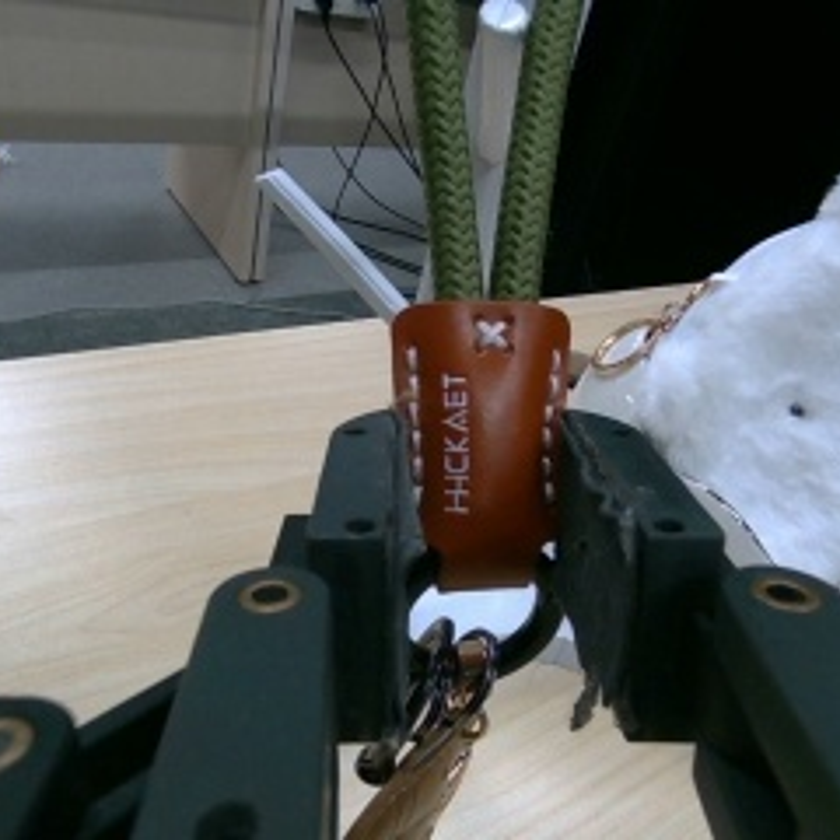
Question: How far off is the orange leather tag from whoever took this picture?
[A] 5.6 cm
[B] 8.7 cm
Answer: B

Question: The orange leather tag: how long?
[A] 3.4 cm
[B] 1.0 cm
[C] 1.8 cm
Answer: A

Question: For a two-finger grasp, how wide is the orange leather tag?
Answer: 1.8 cm.

Question: What distance is there between the plush @ (831, 393) and the orange leather tag @ (477, 348)?
[A] 67.2 cm
[B] 38.6 cm
[C] 117.2 cm
[D] 22.1 cm
Answer: D

